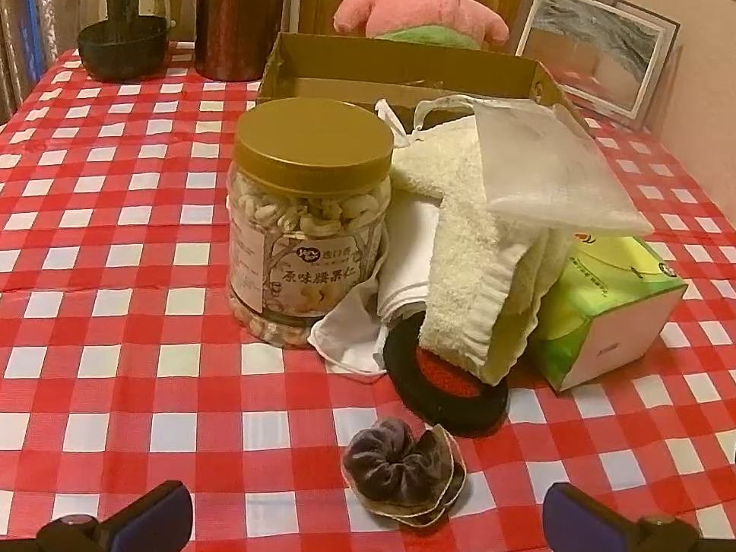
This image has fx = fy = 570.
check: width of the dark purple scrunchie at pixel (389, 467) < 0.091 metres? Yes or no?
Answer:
yes
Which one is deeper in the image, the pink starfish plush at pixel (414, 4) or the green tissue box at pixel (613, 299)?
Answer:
the pink starfish plush
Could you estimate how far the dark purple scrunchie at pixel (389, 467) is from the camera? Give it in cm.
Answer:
28.3 centimetres
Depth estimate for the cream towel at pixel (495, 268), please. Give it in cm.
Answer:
30.4 centimetres
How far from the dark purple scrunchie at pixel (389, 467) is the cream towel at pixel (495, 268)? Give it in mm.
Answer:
121 millimetres
